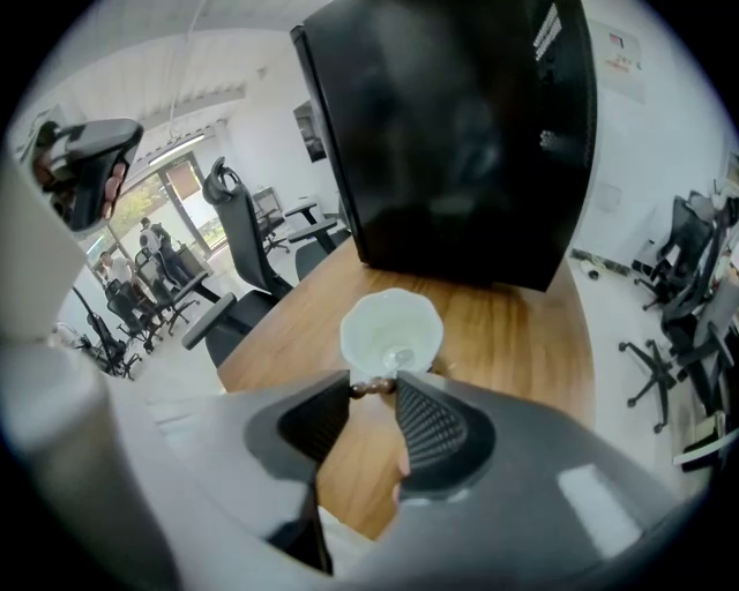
Q1. Give me the range from the camera to the surface at (374, 441).
A1. 16.2 cm

Q2. I'd like to know which is nearer the camera: the surface at (355, 159) or the surface at (322, 179).
A2. the surface at (355, 159)

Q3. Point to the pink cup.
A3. I can't tell, because I don't see any pink cup.

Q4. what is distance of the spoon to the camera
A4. There isn't a spoon in this view.

Q5. depth of the white cup
A5. 20.5 cm

